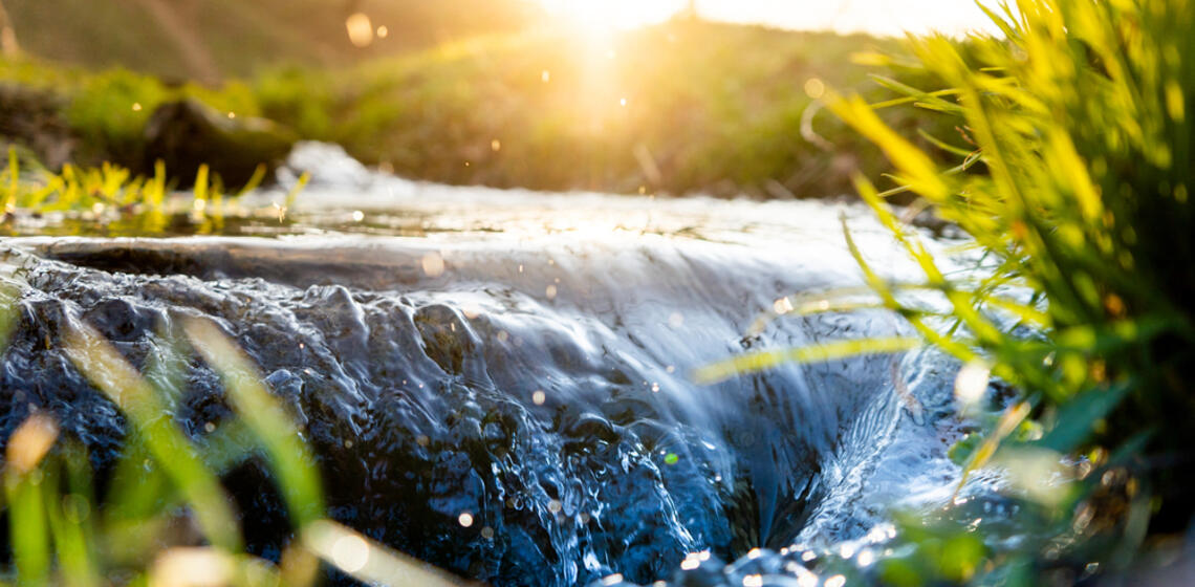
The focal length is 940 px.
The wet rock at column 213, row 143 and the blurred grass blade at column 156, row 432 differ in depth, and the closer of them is the blurred grass blade.
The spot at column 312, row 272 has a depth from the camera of 53.0 cm.
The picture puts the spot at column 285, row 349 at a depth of 44.2 cm.
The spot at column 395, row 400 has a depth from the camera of 43.3 cm.
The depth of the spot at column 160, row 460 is 39.6 cm.
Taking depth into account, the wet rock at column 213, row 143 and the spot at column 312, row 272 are 106.3 cm apart.
